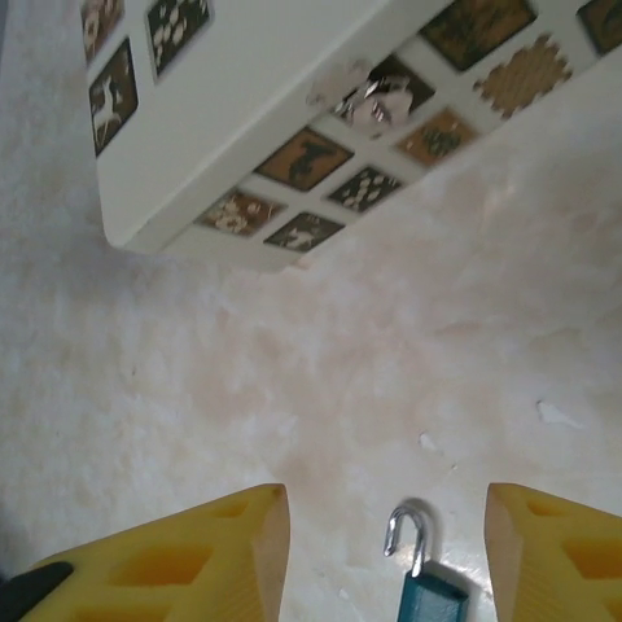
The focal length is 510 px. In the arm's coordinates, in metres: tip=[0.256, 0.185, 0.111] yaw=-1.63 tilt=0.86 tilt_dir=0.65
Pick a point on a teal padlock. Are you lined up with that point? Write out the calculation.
Teal padlock: pixel (430, 599)
Going straight down, the gripper lands at: (564, 457)
Gap right in the picture ≈ -0.050 m
Gap up in the picture ≈ -0.054 m
Picture right, in the arm's axes = (cos(yaw), sin(yaw)) = (cos(-1.63), sin(-1.63)) = (-0.059, -0.998)
Picture up, in the arm's axes = (-sin(yaw), cos(yaw)) = (0.998, -0.059)
Move = gap right · picture right + gap up · picture up = -0.050 · (-0.059, -0.998) + (-0.054) · (0.998, -0.059) = (-0.051, 0.053) m
Goal = tip + move = (0.256, 0.185) + (-0.051, 0.053) = (0.205, 0.238) m
Length of the move = √((-0.051)² + 0.053²) = 0.074 m
Lined up (within 0.02 m)? 0.074 ≥ 0.02, so no
